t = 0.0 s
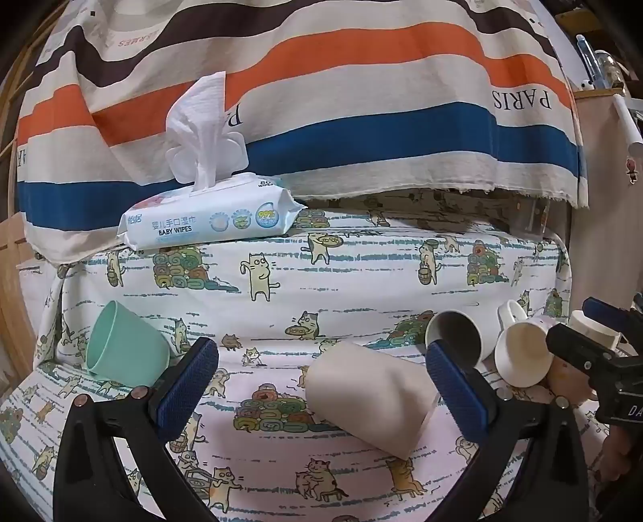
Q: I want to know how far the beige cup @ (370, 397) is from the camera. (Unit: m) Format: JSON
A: {"estimate_m": 0.154}
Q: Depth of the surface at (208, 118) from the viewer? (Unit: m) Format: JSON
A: {"estimate_m": 0.211}
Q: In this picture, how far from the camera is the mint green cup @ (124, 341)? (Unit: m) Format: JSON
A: {"estimate_m": 0.186}
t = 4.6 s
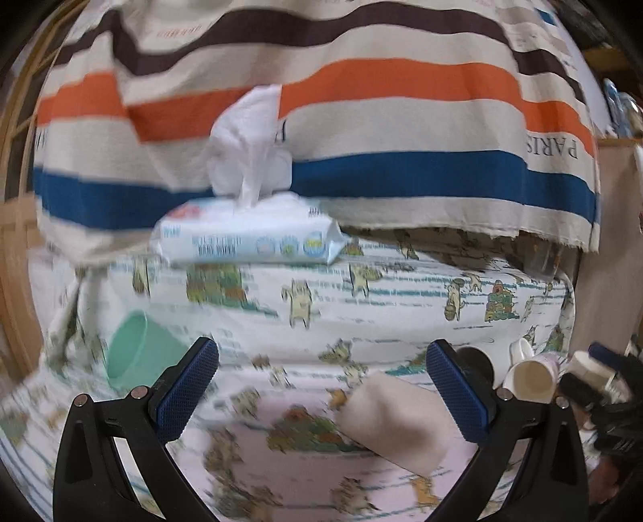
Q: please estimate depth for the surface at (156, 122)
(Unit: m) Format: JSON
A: {"estimate_m": 0.224}
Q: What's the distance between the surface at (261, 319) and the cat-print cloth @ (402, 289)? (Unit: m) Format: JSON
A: {"estimate_m": 0.164}
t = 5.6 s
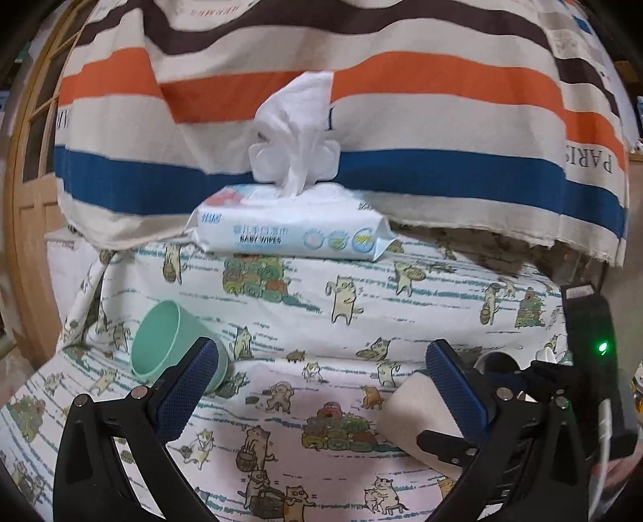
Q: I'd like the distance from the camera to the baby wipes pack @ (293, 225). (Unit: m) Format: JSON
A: {"estimate_m": 0.230}
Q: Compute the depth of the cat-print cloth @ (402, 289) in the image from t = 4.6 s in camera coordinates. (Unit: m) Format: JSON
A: {"estimate_m": 0.278}
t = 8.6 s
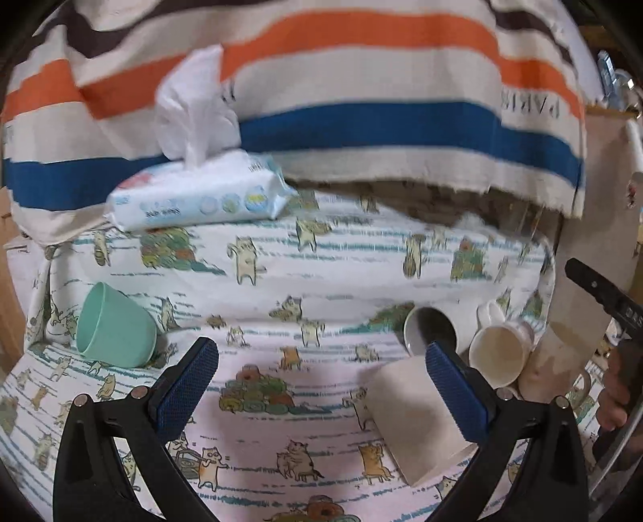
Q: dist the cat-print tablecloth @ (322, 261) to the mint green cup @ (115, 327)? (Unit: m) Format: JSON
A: {"estimate_m": 0.242}
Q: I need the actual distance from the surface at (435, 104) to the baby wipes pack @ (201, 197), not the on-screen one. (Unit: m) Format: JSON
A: {"estimate_m": 0.286}
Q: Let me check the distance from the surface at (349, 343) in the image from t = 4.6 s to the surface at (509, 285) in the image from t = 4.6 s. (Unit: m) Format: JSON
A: {"estimate_m": 0.270}
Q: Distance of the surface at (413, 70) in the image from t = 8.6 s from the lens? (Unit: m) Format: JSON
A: {"estimate_m": 0.217}
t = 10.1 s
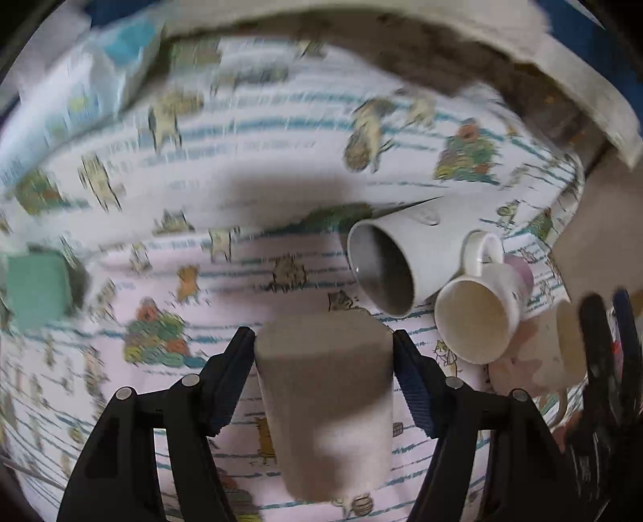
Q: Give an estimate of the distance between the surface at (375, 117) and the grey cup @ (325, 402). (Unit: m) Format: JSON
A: {"estimate_m": 0.165}
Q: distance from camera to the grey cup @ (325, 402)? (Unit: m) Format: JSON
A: {"estimate_m": 0.093}
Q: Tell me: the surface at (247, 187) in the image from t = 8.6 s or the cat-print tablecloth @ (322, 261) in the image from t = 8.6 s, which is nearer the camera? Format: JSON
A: {"estimate": "surface at (247, 187) in the image from t = 8.6 s"}
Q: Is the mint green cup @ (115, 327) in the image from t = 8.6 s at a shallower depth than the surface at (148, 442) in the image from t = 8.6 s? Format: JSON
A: {"estimate": false}
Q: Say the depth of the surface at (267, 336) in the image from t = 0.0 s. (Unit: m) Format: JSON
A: {"estimate_m": 0.271}
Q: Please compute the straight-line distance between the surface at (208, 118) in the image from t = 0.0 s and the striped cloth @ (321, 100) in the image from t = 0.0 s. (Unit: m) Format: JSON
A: {"estimate_m": 0.143}
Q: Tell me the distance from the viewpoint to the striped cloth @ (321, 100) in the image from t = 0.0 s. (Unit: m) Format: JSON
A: {"estimate_m": 0.263}
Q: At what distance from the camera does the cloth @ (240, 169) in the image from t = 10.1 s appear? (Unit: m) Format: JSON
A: {"estimate_m": 0.147}
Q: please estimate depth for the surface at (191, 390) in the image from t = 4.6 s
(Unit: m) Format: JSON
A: {"estimate_m": 0.077}
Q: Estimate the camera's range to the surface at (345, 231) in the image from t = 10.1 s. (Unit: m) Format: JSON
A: {"estimate_m": 0.251}
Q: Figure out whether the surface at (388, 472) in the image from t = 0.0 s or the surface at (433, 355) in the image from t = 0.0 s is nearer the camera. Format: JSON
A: {"estimate": "surface at (433, 355) in the image from t = 0.0 s"}
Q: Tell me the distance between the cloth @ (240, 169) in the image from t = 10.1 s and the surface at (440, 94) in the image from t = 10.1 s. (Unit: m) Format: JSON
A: {"estimate_m": 0.173}
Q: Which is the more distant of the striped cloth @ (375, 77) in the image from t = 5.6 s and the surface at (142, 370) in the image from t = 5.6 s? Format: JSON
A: {"estimate": "striped cloth @ (375, 77) in the image from t = 5.6 s"}
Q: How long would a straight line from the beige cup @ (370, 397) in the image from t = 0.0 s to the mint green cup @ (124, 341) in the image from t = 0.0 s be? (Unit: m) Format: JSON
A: {"estimate_m": 0.238}
